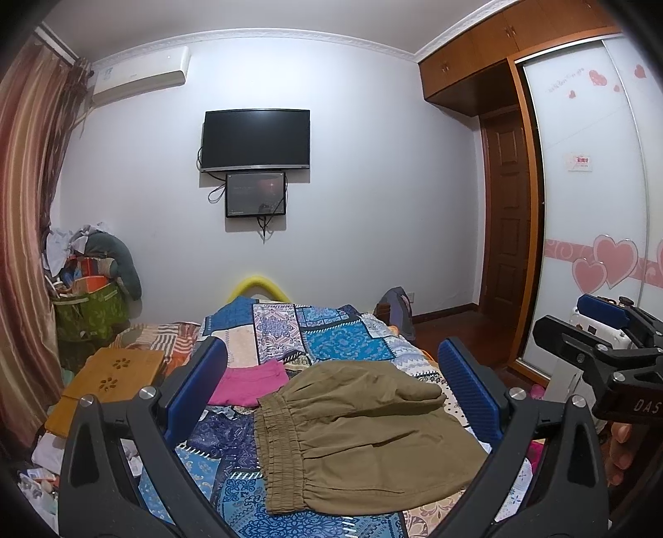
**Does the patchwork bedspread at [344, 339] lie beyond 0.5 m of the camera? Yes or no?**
yes

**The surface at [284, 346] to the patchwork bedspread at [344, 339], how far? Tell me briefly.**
Around 0.19 m, point to point.

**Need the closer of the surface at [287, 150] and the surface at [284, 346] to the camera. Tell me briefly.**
It looks like the surface at [284, 346] is nearer.

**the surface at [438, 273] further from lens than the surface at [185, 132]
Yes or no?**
yes

